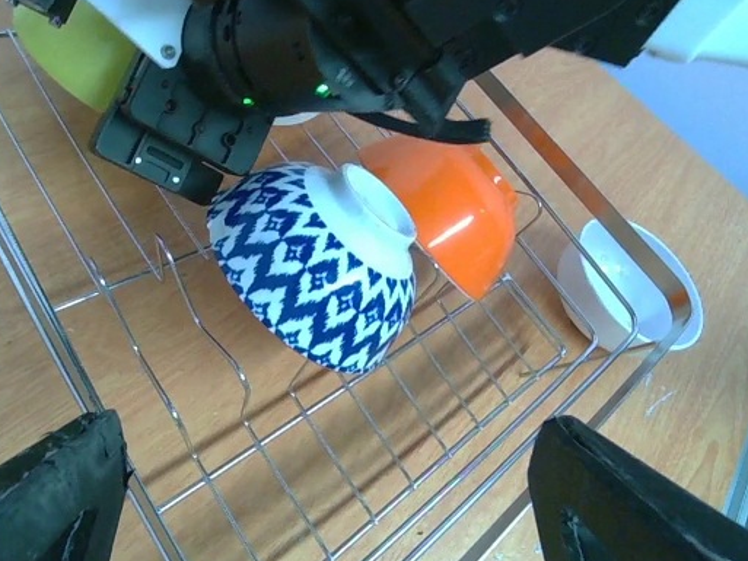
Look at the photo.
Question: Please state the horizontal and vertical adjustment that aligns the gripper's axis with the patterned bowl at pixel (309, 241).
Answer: left: 0.3 inches / down: 1.2 inches

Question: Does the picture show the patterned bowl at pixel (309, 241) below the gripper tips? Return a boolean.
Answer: false

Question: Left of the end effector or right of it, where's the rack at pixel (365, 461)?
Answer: right

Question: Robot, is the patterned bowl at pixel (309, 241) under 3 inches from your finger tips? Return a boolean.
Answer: false

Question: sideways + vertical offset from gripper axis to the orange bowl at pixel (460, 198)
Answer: right: 2.7 inches / down: 1.6 inches

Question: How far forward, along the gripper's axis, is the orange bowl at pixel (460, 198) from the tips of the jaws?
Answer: 8.6 inches

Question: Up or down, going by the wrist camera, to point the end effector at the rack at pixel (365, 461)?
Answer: down

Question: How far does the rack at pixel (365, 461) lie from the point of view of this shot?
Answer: 12.7 inches

